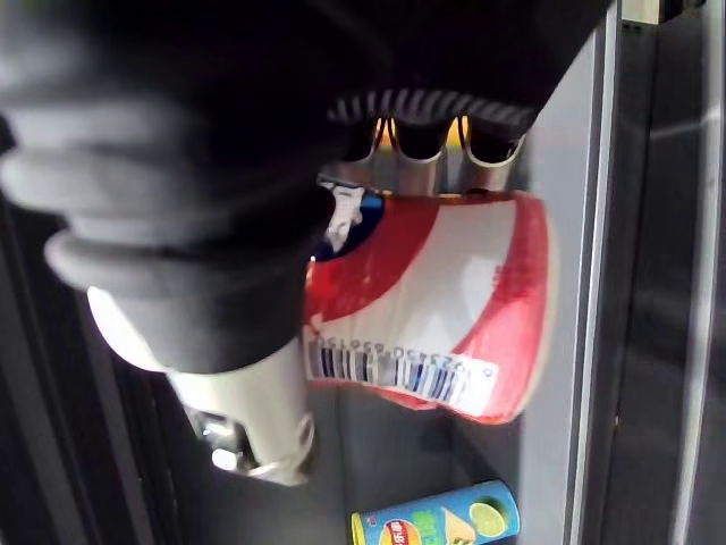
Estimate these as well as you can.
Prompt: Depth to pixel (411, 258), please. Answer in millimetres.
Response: Close to 90mm.

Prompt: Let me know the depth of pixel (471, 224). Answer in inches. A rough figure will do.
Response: Somewhere near 4in.

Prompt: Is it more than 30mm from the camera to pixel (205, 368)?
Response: Yes

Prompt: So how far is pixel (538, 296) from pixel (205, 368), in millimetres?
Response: About 75mm.

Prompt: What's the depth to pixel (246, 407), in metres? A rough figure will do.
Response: Looks like 0.07m.

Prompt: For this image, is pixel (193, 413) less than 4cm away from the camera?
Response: No

